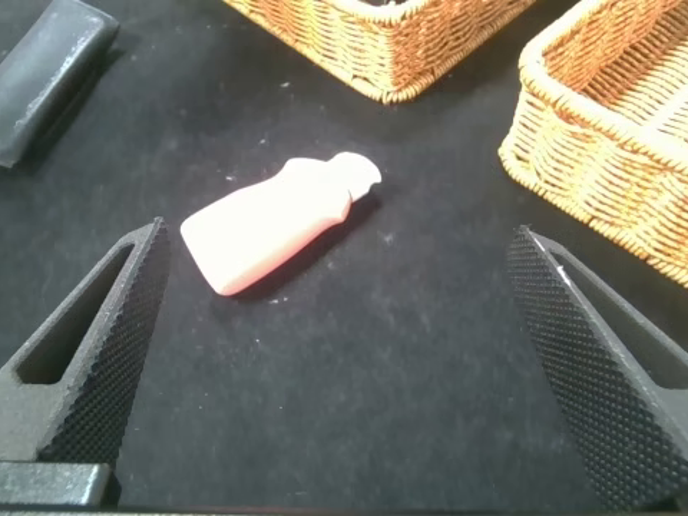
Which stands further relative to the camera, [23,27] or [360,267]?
[23,27]

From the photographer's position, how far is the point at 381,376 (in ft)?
0.764

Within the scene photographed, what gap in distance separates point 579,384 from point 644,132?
0.154m

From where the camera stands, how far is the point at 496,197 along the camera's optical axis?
276 mm

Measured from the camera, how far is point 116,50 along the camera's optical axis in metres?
0.399

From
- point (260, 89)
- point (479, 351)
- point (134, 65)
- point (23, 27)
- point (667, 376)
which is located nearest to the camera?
point (667, 376)

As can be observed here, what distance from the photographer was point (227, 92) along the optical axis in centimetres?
35.0

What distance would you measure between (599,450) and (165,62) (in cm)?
40.5

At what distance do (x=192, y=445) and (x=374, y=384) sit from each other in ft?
0.315

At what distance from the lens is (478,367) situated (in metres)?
0.230

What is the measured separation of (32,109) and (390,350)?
32.0 cm

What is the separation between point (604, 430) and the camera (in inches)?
3.34

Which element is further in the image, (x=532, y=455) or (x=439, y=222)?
(x=439, y=222)

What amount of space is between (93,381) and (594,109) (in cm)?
22.0

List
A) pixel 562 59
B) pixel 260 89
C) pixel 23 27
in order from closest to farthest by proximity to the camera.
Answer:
pixel 562 59, pixel 260 89, pixel 23 27

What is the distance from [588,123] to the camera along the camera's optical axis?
8.50 inches

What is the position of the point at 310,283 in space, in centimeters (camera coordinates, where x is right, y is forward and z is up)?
(-1.9, 26.3, -1.4)

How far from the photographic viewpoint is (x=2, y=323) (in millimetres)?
275

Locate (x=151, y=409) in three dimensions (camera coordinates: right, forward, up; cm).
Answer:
(-10.2, 23.7, -8.0)

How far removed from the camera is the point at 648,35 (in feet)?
1.023

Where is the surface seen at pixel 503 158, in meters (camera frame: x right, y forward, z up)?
(0.094, 0.284, 0.059)

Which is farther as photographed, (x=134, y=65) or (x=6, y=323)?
(x=134, y=65)

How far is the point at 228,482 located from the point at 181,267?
5.00 inches
